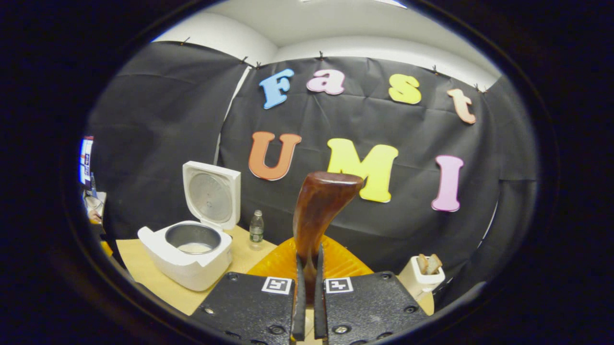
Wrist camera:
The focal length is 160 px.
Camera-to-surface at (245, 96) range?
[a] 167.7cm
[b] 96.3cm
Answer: b
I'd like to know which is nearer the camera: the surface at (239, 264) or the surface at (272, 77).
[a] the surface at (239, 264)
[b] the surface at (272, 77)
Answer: a
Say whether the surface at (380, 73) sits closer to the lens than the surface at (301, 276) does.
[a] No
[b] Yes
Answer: a
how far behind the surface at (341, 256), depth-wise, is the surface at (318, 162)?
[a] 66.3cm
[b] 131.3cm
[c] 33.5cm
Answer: a
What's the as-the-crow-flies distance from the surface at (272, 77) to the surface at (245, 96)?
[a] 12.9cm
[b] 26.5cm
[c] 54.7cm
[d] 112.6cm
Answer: b
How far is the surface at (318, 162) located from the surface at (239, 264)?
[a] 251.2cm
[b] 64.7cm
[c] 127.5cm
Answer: b
